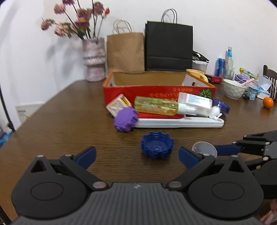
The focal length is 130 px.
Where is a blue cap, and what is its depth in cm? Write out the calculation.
Position in the image: (157, 144)
Opposite edges: (140, 145), (173, 145)
Size in pixels = 173 − 140 = 33 px
Physical size ≈ 5.3 cm
Depth = focal length × physical size / size in pixels = 130 × 5.3 / 33 = 20.9 cm
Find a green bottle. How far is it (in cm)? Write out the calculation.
Position in the image: (155, 105)
Opposite edges: (134, 103), (196, 111)
Size in pixels = √((196 − 134)² + (111 − 103)²) = 63 px
Physical size ≈ 13.0 cm
Depth = focal length × physical size / size in pixels = 130 × 13.0 / 63 = 26.8 cm
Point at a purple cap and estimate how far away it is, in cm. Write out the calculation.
Position in the image: (126, 119)
Opposite edges: (119, 131), (133, 108)
Size in pixels = √((133 − 119)² + (131 − 108)²) = 27 px
Physical size ≈ 5.4 cm
Depth = focal length × physical size / size in pixels = 130 × 5.4 / 27 = 26.0 cm
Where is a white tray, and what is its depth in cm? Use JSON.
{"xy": [180, 123], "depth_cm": 26.4}
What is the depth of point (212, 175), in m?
0.061
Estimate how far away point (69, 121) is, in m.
0.305
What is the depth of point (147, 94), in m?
0.329
